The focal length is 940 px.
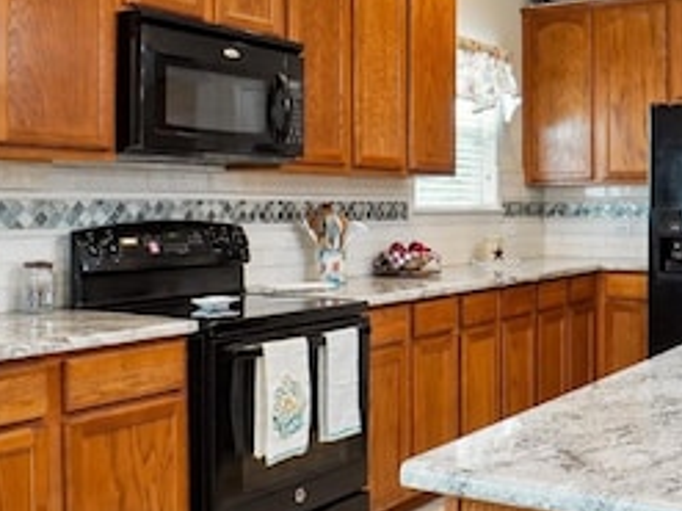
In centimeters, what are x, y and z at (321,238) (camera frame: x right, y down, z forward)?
(-7, -7, 393)

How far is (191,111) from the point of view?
299 centimetres

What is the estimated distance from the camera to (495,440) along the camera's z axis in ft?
4.24

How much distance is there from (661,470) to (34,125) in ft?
6.64

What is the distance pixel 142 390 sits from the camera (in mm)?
2614

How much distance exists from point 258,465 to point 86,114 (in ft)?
3.75

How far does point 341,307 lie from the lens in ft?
10.4

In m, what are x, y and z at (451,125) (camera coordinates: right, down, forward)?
(0.52, -0.61, 4.35)

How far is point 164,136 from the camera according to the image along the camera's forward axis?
2.88 meters

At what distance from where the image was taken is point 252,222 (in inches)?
148

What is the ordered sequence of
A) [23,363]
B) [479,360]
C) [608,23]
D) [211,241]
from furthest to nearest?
[608,23]
[479,360]
[211,241]
[23,363]

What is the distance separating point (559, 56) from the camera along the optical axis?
539 centimetres

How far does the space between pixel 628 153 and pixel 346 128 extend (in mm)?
2141

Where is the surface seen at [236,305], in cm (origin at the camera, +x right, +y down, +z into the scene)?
(-33, 16, 311)

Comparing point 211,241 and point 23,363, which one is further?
point 211,241

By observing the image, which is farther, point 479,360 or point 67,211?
point 479,360

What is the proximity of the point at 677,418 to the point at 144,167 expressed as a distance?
2325 mm

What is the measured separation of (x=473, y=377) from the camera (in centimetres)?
408

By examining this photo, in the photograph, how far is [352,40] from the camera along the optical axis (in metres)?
3.75

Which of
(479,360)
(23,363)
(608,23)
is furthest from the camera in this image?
(608,23)

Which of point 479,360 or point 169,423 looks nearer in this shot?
point 169,423

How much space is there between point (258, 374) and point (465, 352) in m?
1.41

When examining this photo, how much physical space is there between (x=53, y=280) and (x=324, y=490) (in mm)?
1087
